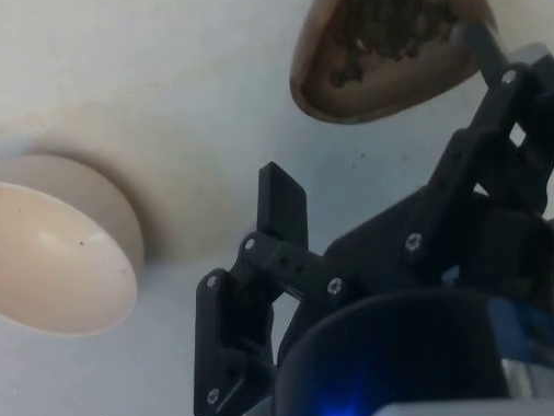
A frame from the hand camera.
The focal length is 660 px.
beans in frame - Yes.
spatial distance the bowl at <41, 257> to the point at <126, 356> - 12 cm.
